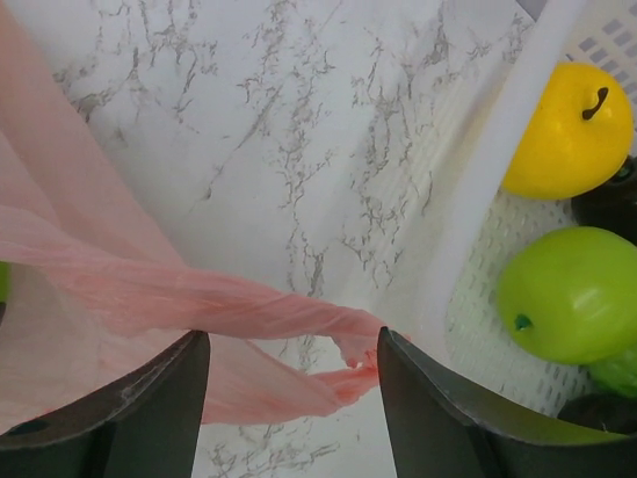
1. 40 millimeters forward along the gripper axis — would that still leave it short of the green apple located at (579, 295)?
Yes.
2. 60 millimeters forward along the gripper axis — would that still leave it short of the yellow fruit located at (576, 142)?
Yes.
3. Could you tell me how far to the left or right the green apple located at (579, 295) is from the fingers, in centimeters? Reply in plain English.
Seen from the wrist camera, the green apple located at (579, 295) is offset from the fingertips by 15.0 centimeters to the right.
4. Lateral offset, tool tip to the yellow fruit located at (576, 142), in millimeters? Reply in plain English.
The left/right displacement of the yellow fruit located at (576, 142) relative to the tool tip is 157 millimeters to the right.
